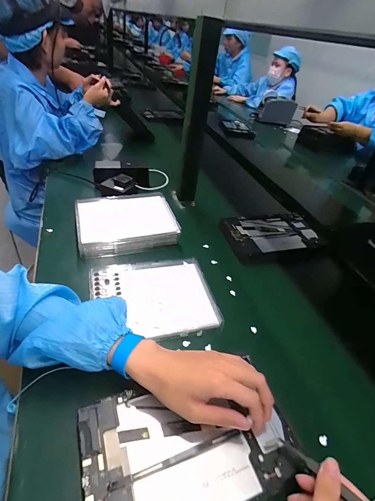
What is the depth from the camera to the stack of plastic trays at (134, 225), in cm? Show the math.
Edge pixels: (76, 233), (178, 222)
Physical size parallel to the image plane ≈ 24.1 cm
Size in pixels = √((178 - 76)² + (233 - 222)²) = 103 px
Focal length ≈ 270 px
Distance = focal length · physical size / size in pixels = 270 · 24.1 / 103 = 63.2 cm
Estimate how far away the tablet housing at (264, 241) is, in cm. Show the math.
Edge pixels: (227, 241), (316, 233)
Physical size parallel to the image plane ≈ 22.8 cm
Size in pixels = √((316 - 227)² + (241 - 233)²) = 89 px
Distance = focal length · physical size / size in pixels = 270 · 22.8 / 89 = 69.2 cm
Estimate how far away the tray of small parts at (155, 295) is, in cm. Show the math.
Edge pixels: (89, 296), (209, 289)
Physical size parallel to the image plane ≈ 21.7 cm
Size in pixels = √((209 - 89)² + (296 - 289)²) = 120 px
Distance = focal length · physical size / size in pixels = 270 · 21.7 / 120 = 48.8 cm
